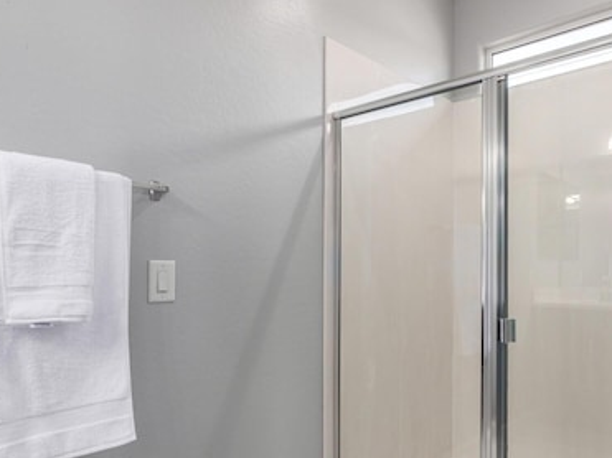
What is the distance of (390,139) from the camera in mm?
2110

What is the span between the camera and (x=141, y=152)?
1500 millimetres

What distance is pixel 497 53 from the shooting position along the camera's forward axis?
8.89ft

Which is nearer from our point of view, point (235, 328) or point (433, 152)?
point (235, 328)

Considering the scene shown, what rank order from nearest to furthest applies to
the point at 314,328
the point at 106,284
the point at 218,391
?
1. the point at 106,284
2. the point at 218,391
3. the point at 314,328

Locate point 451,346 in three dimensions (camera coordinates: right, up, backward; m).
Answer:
(0.62, -0.50, -2.00)

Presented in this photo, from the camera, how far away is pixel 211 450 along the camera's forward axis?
158 cm

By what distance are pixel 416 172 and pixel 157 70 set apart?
1.14 m

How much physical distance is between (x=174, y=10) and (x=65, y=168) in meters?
0.65

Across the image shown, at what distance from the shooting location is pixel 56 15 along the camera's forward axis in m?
1.38

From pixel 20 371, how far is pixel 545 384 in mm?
1851

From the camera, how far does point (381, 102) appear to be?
197 centimetres

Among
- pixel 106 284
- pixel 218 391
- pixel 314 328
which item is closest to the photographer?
pixel 106 284

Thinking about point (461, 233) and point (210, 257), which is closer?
point (210, 257)

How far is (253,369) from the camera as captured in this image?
5.59 feet

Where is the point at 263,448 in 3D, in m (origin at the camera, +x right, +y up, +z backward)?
(-0.15, -0.78, -1.71)

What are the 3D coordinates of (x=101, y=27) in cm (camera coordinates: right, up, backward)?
(-54, 53, -145)

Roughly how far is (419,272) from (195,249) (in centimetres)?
99

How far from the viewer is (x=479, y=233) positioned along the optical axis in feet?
5.84

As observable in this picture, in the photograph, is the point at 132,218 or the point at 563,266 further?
the point at 563,266

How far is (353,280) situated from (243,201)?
0.60 m

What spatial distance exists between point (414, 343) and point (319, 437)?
1.89 ft

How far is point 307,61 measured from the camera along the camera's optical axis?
77.5 inches
